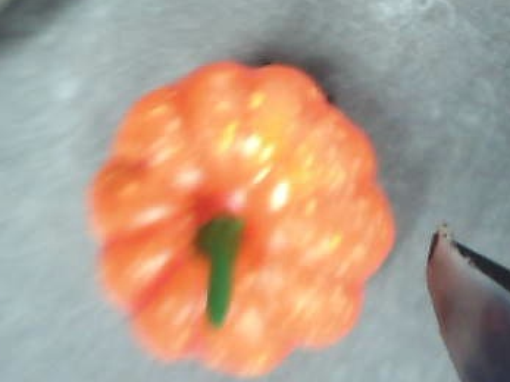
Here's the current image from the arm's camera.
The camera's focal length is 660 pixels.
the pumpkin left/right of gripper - Right
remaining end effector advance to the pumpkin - 3.1cm
